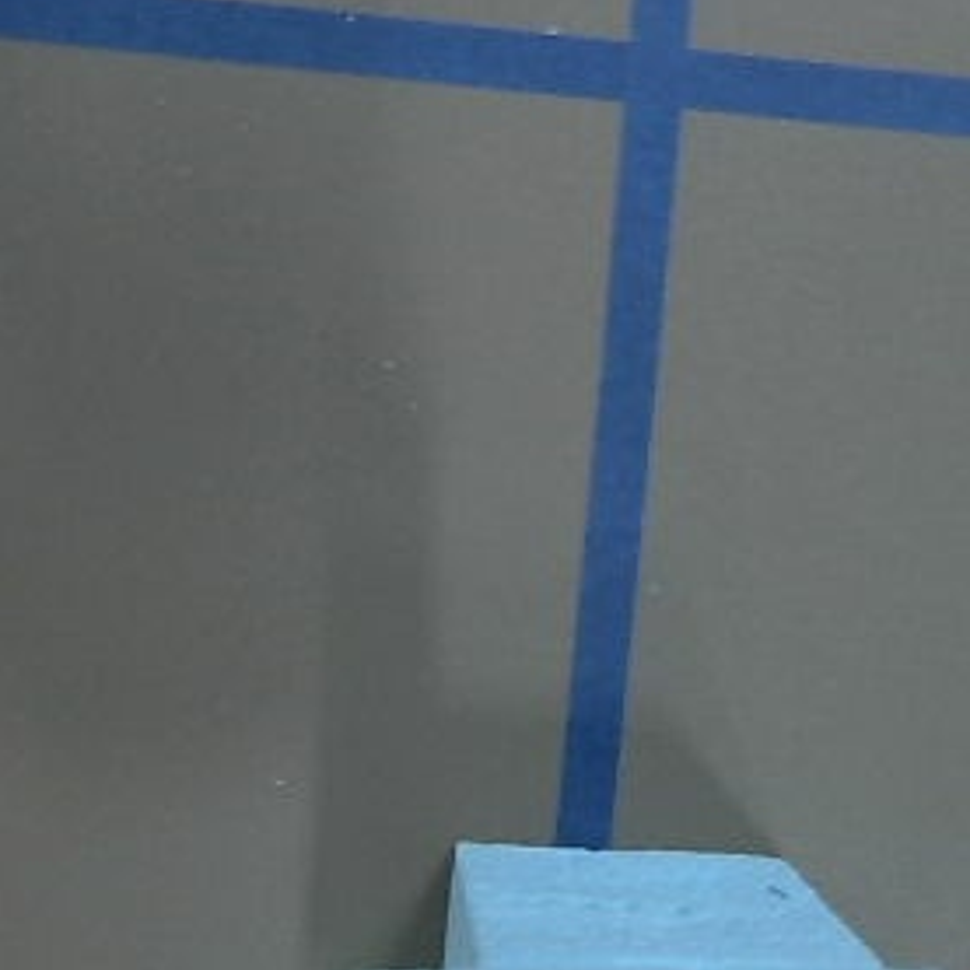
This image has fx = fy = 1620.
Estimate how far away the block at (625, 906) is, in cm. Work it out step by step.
Physical span ≈ 5.9 cm
Edges: (453, 906), (824, 906)
Span in the image = 824 − 453 = 371 px
Depth = focal length × physical span / span in the image = 1620 × 5.9 / 371 = 25.8 cm
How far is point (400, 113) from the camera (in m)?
0.265
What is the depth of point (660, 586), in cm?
27.6
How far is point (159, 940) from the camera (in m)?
0.272
